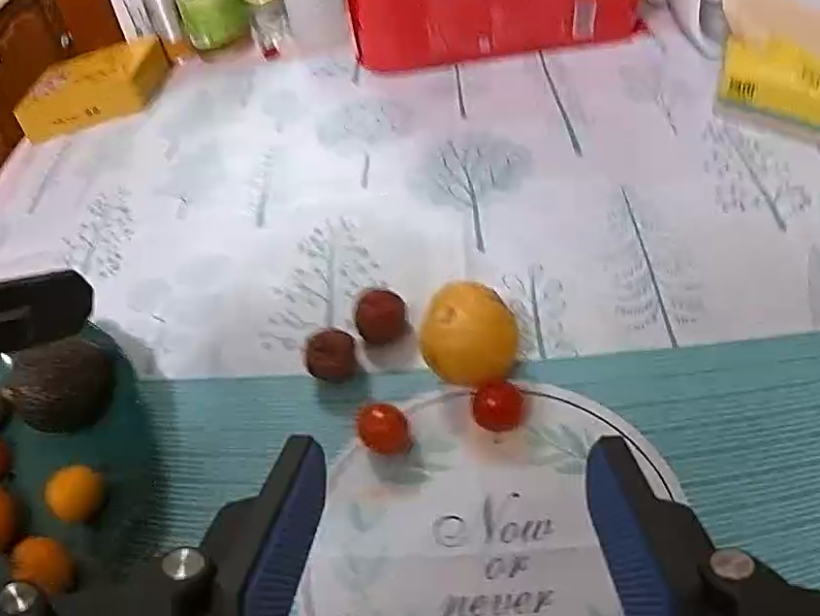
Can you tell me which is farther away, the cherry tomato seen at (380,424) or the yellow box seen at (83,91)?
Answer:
The yellow box is the farther one.
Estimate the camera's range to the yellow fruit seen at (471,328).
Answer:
Depth: 0.300 metres.
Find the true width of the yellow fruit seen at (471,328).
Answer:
Just about 0.051 metres.
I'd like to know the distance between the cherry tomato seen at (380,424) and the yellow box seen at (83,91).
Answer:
It comes to 0.528 metres.
